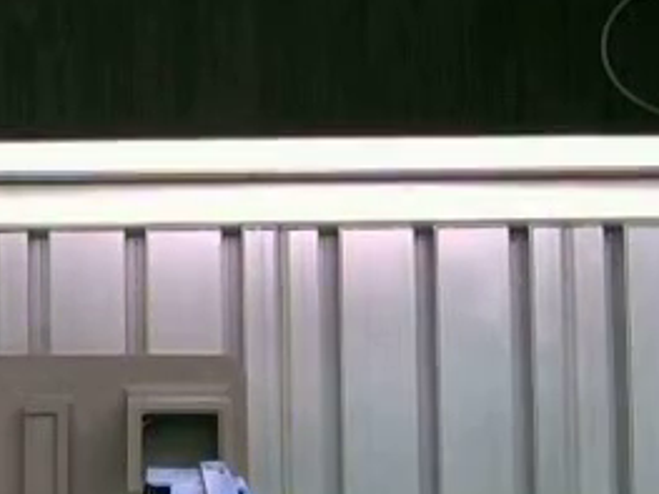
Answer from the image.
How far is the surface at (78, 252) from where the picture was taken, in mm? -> 396 millimeters
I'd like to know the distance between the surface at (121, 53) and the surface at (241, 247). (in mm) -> 878 millimeters
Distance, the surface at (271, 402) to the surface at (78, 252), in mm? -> 100 millimeters
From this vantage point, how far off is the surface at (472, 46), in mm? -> 1305 millimeters
